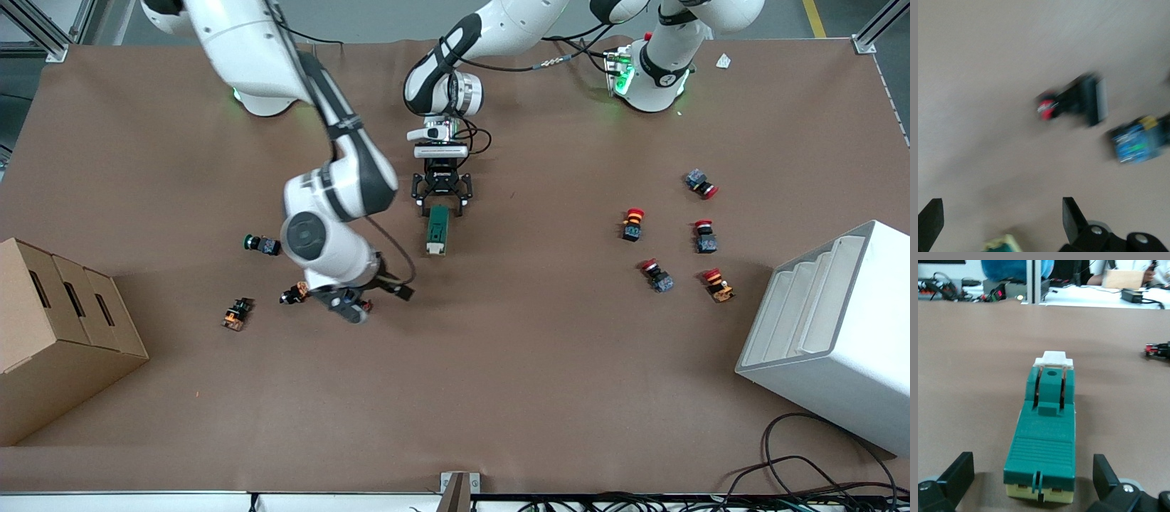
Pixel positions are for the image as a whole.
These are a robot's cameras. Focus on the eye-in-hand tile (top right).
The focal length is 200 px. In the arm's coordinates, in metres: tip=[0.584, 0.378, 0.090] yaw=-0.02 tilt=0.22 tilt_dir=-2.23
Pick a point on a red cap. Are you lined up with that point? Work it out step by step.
Red cap: pixel (1046, 113)
Where the gripper would land: (1016, 154)
Error right in the picture ≈ 0.034 m
Error up in the picture ≈ 0.055 m
Picture right, in the arm's axes = (cos(yaw), sin(yaw)) = (cos(-0.02), sin(-0.02)) = (1.000, -0.020)
Picture up, in the arm's axes = (-sin(yaw), cos(yaw)) = (0.020, 1.000)
Move = error right × picture right + error up × picture up = 0.034 × (1.000, -0.020) + 0.055 × (0.020, 1.000) = (0.035, 0.054) m
Goal = tip + move = (0.584, 0.378) + (0.035, 0.054) = (0.619, 0.432) m
Distance to move = √(0.035² + 0.054²) = 0.064 m
Lined up (within 0.02 m)? 0.064 ≥ 0.02, so no
